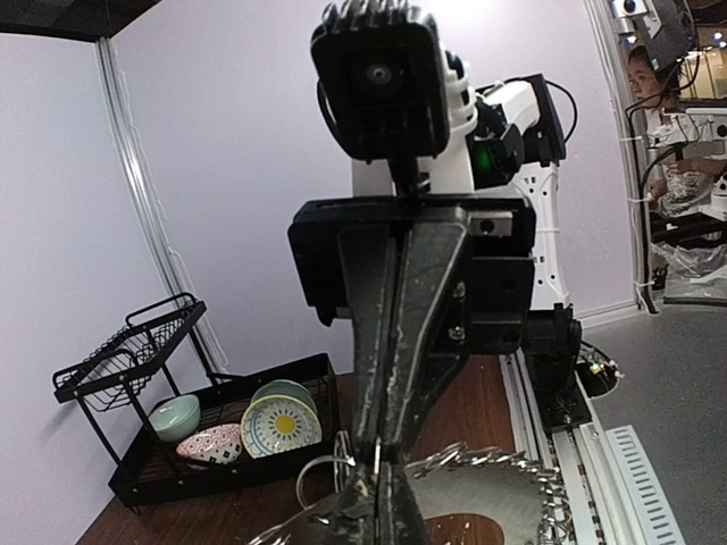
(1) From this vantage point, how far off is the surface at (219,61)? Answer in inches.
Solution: 26 in
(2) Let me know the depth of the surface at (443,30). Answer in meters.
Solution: 0.57 m
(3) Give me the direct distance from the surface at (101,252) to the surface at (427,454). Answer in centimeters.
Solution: 74 cm
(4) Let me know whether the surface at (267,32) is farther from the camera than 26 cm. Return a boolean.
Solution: true
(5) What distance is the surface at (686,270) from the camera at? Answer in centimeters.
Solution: 66 cm
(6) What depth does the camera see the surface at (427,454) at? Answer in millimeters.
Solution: 491 mm
